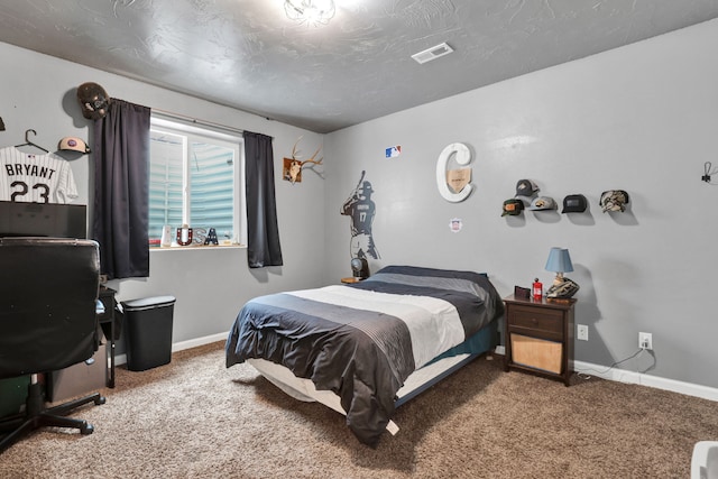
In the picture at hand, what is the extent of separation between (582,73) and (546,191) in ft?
3.24

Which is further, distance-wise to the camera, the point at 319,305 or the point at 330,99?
the point at 330,99

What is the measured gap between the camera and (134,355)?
2908 mm

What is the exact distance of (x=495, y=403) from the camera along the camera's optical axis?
7.68ft

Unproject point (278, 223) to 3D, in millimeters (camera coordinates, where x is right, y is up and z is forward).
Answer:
(-1014, 199, 4352)

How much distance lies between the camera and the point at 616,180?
2.71 m

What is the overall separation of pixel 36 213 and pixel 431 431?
121 inches

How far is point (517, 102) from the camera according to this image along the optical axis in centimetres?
320

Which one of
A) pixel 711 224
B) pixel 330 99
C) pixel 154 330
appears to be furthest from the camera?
pixel 330 99

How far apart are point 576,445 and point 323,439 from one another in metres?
1.37

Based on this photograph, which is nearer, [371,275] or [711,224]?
[711,224]

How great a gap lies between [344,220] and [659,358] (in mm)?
3408

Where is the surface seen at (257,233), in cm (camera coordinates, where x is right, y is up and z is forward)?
(-119, 7, 402)

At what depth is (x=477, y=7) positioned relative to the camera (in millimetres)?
2180

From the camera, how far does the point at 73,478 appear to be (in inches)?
64.4

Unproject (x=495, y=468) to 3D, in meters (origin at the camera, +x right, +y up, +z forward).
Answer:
(0.67, -1.12, 1.69)

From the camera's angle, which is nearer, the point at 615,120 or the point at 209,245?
the point at 615,120

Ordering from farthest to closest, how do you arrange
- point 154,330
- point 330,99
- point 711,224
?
point 330,99 > point 154,330 > point 711,224

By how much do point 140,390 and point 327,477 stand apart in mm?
1733

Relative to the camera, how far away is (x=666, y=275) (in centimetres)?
252

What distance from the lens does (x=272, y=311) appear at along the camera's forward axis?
2428mm

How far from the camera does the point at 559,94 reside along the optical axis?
2.97 metres

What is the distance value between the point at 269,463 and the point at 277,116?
142 inches
